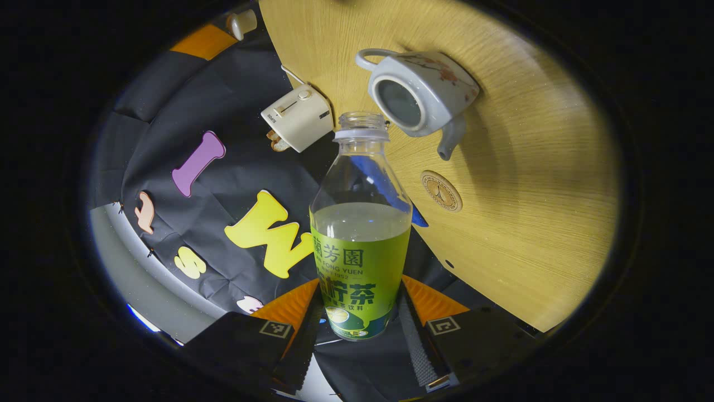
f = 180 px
how far away is the teapot located at (419,92) from the camera in this shot
around 8.3 centimetres

For this photo, is the spot at pixel (326,266) or the spot at pixel (231,278) closer to the camera?
the spot at pixel (326,266)

how far past the spot at pixel (400,79) is the spot at pixel (305,206), depth-wise
around 54.2 centimetres

Of the spot at pixel (288,86) and the spot at pixel (423,320), is the latter farther from the camera? (yes/no)
no

Please report the distance between the lens and the spot at pixel (371,220).
around 8.7 centimetres

Kindly provide the distance between the teapot located at (419,92) and the spot at pixel (423,320).
around 14.9 centimetres

